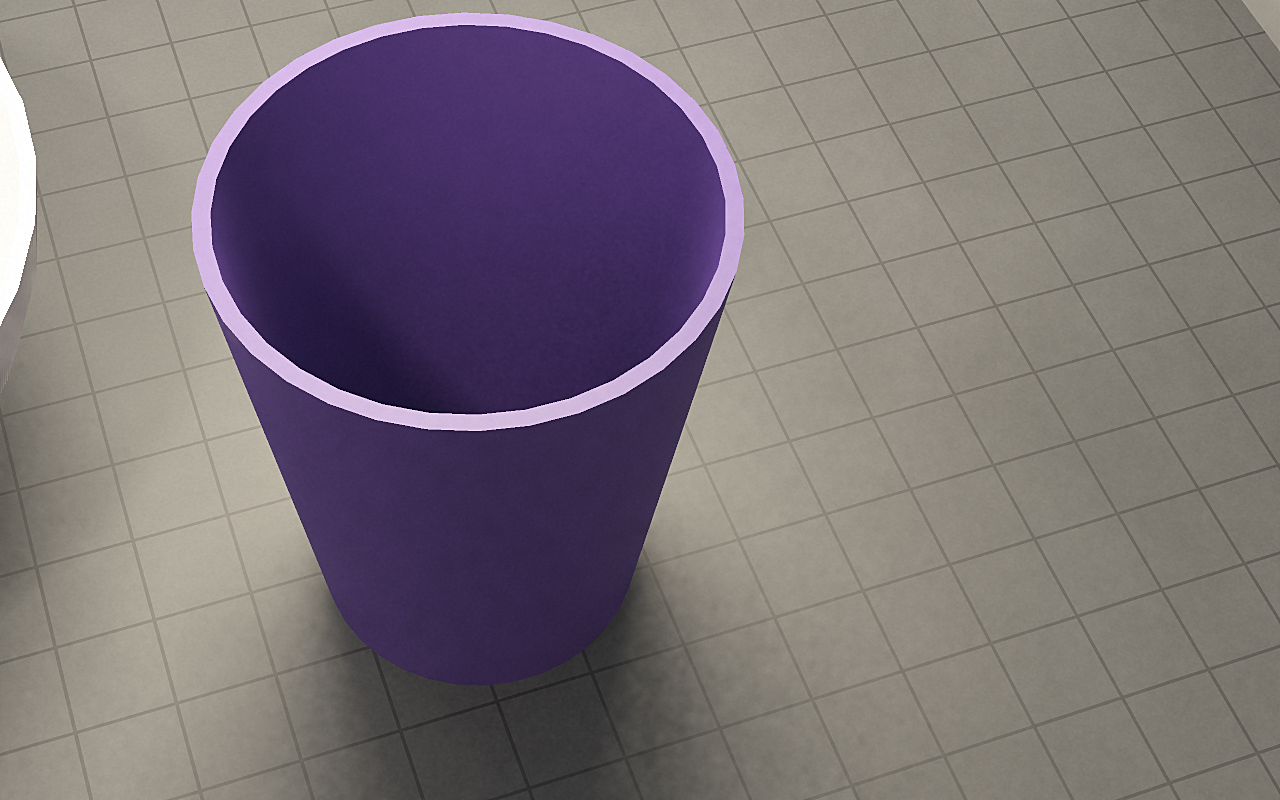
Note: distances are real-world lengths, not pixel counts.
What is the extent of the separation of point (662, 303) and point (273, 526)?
99 mm

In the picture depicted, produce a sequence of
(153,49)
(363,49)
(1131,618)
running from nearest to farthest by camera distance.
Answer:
(363,49) < (1131,618) < (153,49)

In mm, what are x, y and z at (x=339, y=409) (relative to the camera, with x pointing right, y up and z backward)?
(-45, -1, -316)

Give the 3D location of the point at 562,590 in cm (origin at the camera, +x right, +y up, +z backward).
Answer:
(-1.4, -3.4, -37.6)

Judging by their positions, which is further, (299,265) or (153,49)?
(153,49)

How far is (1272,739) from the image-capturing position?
407 millimetres

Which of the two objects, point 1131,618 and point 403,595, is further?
point 1131,618

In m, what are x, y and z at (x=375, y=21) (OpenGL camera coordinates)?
(-0.064, 0.091, -0.510)

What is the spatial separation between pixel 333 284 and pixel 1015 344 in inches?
6.12

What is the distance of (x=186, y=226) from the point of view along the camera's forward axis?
1.541ft

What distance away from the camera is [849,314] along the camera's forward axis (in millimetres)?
463

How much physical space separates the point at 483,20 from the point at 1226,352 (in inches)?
7.53

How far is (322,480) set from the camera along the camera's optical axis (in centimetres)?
34.5

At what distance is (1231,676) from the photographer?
41.5cm

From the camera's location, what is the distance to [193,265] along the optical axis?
46.3cm

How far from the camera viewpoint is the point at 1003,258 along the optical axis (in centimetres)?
47.5

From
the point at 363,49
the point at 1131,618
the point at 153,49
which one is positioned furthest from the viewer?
the point at 153,49

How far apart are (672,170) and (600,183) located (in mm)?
22

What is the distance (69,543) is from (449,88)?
0.125m

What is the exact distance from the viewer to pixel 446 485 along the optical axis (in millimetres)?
330

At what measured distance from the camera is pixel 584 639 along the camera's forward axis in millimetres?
406
